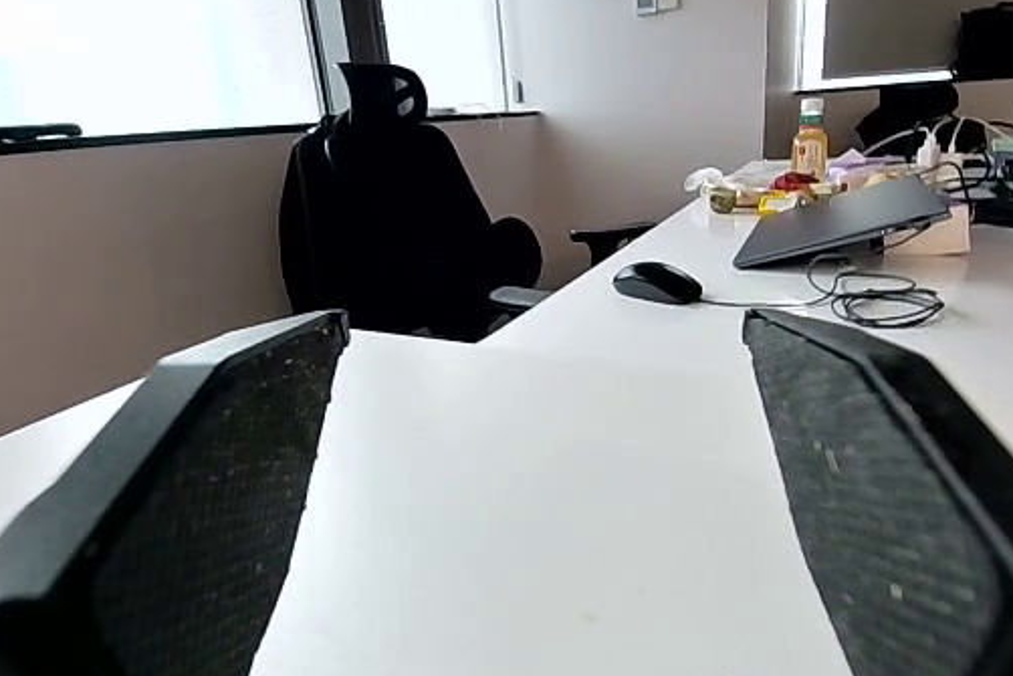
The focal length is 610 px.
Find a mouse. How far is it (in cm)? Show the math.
Location: (654, 281)
Edge pixels: (617, 274), (700, 289)
Apparent span = √((700 − 617)² + (289 − 274)²) = 84 px
True span ≈ 9.3 cm
Depth = focal length × true span / apparent span = 610 × 9.3 / 84 = 67.5 cm
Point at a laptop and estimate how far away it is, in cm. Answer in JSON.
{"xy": [905, 214], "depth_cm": 70.0}
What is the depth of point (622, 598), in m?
0.27
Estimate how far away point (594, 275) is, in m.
0.79
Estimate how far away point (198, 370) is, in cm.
6.9
